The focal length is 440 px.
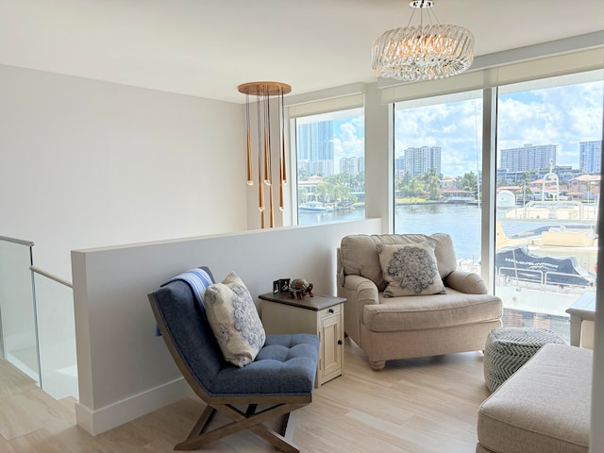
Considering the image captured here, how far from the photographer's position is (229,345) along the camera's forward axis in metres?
2.26

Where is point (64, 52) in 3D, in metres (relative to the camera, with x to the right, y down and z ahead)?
(-1.83, -1.34, 3.41)

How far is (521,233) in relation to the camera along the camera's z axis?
3.81 m

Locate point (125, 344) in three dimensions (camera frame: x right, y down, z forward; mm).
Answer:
(-1002, 675, 2518)

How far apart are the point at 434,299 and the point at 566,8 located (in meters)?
2.06

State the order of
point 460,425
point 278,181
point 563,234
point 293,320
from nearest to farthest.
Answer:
point 460,425
point 293,320
point 563,234
point 278,181

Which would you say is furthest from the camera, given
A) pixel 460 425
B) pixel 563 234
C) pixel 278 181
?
pixel 278 181

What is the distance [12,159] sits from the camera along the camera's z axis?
3742mm

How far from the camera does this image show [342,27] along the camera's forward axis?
3002 mm

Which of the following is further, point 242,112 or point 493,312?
point 242,112

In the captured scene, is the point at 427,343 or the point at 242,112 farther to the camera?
the point at 242,112

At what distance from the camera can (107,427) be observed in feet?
7.92

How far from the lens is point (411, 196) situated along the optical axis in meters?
4.48

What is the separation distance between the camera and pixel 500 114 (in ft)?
12.7

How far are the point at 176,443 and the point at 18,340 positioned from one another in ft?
6.49

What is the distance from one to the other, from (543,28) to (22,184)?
14.0ft

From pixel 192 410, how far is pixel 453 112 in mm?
3361

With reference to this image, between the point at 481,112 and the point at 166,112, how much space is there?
10.5 ft

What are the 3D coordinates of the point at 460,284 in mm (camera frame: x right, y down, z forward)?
(1283, 471, 3588)

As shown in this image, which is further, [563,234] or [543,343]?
[563,234]

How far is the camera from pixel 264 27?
117 inches

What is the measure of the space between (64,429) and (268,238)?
1.73m

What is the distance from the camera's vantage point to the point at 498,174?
3918 mm
